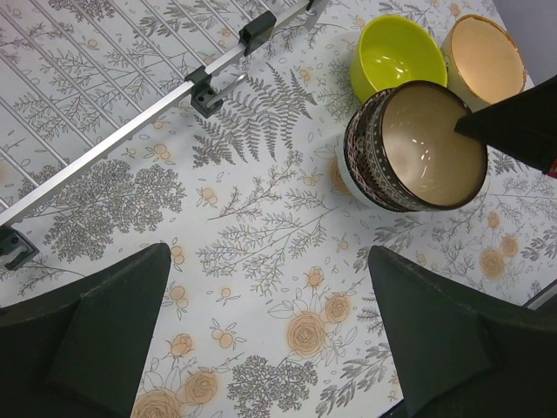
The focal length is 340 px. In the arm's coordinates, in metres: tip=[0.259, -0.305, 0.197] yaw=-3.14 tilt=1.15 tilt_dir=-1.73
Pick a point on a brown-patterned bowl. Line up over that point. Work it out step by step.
Brown-patterned bowl: at (428, 167)
Going straight down, the gripper lands at: (204, 276)
Error right in the picture ≈ 0.175 m
Error up in the picture ≈ 0.092 m
Picture right, in the arm's axes = (cos(yaw), sin(yaw)) = (cos(-3.14), sin(-3.14)) = (-1.000, -0.002)
Picture up, in the arm's axes = (-sin(yaw), cos(yaw)) = (0.002, -1.000)
Move = error right * picture right + error up * picture up = 0.175 * (-1.000, -0.002) + 0.092 * (0.002, -1.000) = (-0.175, -0.092) m
Target = tip + move = (0.259, -0.305) + (-0.175, -0.092) = (0.084, -0.397) m
Length of the move = sqrt((-0.175)^2 + (-0.092)^2) = 0.198 m
Lined up already (within 0.02 m)? 0.198 >= 0.02, so no
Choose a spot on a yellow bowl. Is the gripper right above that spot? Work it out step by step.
Yellow bowl: at (397, 52)
Going straight down, the gripper lands at: (204, 276)
Error right in the picture ≈ 0.208 m
Error up in the picture ≈ 0.264 m
Picture right, in the arm's axes = (cos(yaw), sin(yaw)) = (cos(-3.14), sin(-3.14)) = (-1.000, -0.002)
Picture up, in the arm's axes = (-sin(yaw), cos(yaw)) = (0.002, -1.000)
Move = error right * picture right + error up * picture up = 0.208 * (-1.000, -0.002) + 0.264 * (0.002, -1.000) = (-0.207, -0.264) m
Target = tip + move = (0.259, -0.305) + (-0.207, -0.264) = (0.052, -0.569) m
Length of the move = sqrt((-0.207)^2 + (-0.264)^2) = 0.335 m
Lined up (within 0.02 m)? 0.335 >= 0.02, so no
